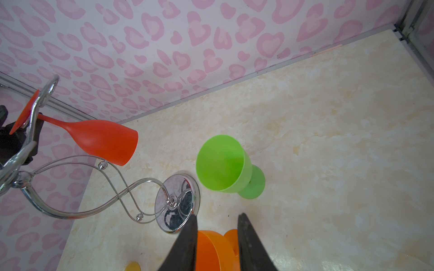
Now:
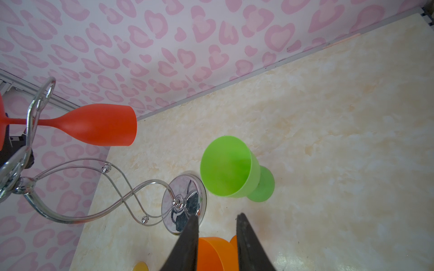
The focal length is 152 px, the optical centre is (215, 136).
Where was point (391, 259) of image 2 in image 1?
[367, 246]
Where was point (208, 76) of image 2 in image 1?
[202, 79]
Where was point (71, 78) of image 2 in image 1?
[62, 76]
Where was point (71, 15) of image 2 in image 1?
[66, 13]
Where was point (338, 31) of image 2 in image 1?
[323, 41]
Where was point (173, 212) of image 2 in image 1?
[167, 211]
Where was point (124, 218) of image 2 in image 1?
[115, 218]
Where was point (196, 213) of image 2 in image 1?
[190, 212]
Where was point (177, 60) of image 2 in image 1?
[172, 62]
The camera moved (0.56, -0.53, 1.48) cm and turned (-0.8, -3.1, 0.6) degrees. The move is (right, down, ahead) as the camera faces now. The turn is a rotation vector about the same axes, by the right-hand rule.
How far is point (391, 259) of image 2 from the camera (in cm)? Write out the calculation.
In image 1: (367, 246)
Lens distortion: small, but non-square pixels can throw off triangulation
Depth: about 21.5 cm
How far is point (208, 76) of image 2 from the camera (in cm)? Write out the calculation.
In image 1: (202, 79)
Lens distortion: small
With the camera's turn undone = (202, 79) rotated by (0.8, 3.1, -0.6) degrees = (210, 77)
Disparity in x = 210 - 208 = 2 px, too small to triangulate
Depth: about 53.1 cm
